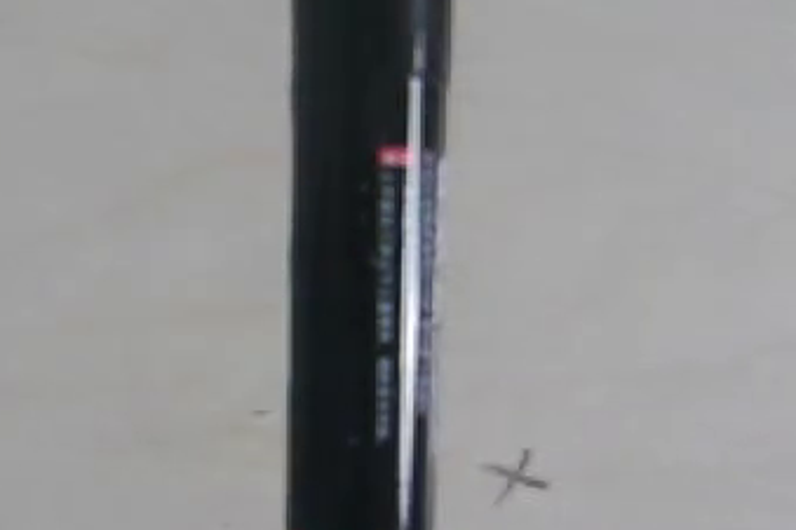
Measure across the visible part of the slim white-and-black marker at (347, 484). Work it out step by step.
Physical span ≈ 1.3 cm
Edges: (290, 484), (433, 486)
Span in the image = √((433 − 290)² + (486 − 484)²) = 143 px
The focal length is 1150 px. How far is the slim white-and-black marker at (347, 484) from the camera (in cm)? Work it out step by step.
Distance = focal length × physical span ÷ span in the image = 1150 × 1.3 ÷ 143 = 10.5 cm
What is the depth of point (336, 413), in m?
0.100
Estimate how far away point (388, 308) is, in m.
0.098
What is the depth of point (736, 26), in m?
0.164
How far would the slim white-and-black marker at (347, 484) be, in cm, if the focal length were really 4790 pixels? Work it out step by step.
Distance = focal length × physical span ÷ span in the image = 4790 × 1.3 ÷ 143 = 43.5 cm
